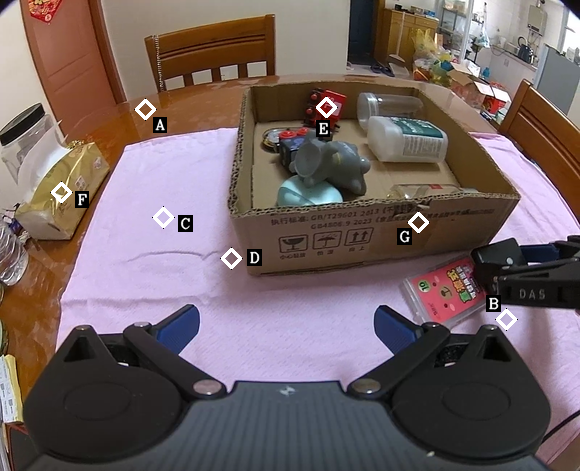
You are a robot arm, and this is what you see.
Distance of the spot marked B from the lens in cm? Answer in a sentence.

The spot marked B sits about 18 cm away.

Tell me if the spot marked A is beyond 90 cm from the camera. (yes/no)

no

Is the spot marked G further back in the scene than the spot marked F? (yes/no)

no

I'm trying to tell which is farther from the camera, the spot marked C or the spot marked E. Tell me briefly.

The spot marked E, I'd say.

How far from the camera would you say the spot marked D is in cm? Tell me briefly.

Somewhere near 23 cm.

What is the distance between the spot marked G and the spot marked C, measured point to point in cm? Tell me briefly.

Straight line: 24 cm.

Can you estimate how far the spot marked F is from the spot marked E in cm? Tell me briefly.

Estimated: 34 cm.

